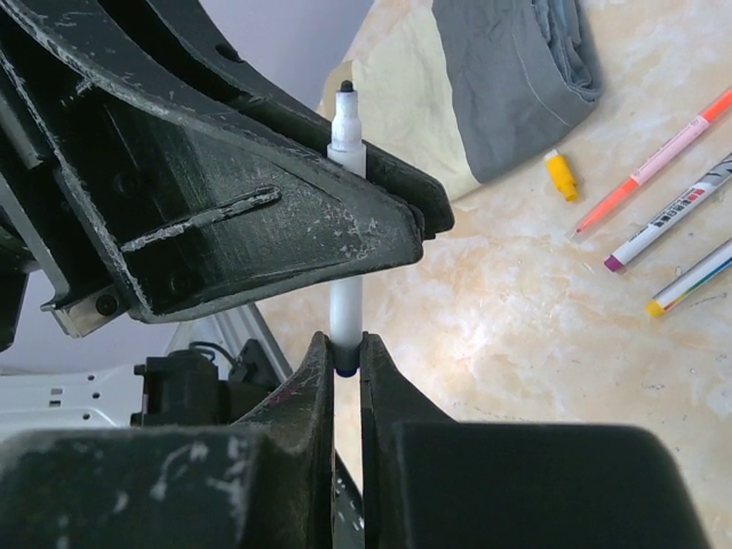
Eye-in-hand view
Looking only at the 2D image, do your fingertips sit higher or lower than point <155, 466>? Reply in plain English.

The fingertips are higher in the 2D image.

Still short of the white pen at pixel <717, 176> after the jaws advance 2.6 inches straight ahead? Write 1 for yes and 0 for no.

1

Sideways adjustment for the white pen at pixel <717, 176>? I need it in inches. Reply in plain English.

Around 8.0 inches right.

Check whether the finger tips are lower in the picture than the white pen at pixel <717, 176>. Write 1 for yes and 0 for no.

1.

